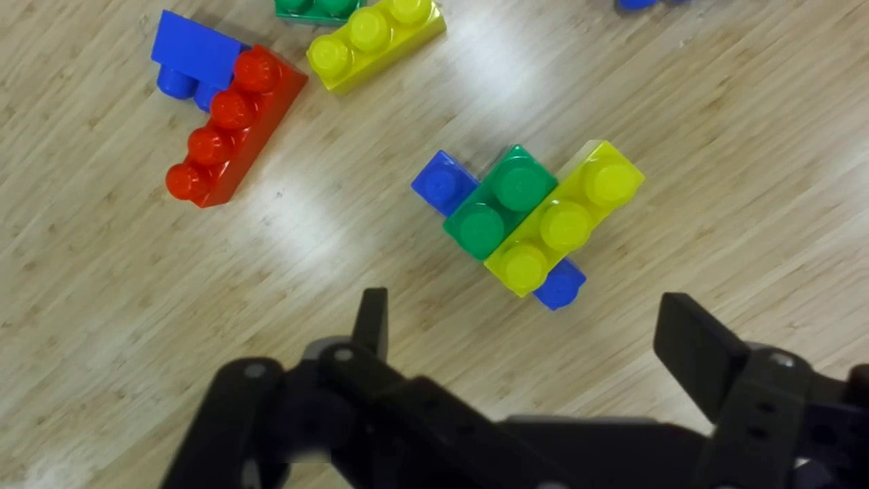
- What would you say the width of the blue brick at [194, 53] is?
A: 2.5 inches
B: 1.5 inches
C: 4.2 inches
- A: 2.5 inches
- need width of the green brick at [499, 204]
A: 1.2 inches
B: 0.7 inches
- A: 1.2 inches
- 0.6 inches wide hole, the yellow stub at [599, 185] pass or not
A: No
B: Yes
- A: No
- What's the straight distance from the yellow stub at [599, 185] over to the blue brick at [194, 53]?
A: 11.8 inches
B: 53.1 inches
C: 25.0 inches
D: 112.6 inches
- A: 11.8 inches
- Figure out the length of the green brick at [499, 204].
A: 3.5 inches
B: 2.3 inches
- B: 2.3 inches
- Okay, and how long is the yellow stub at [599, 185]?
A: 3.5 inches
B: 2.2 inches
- A: 3.5 inches
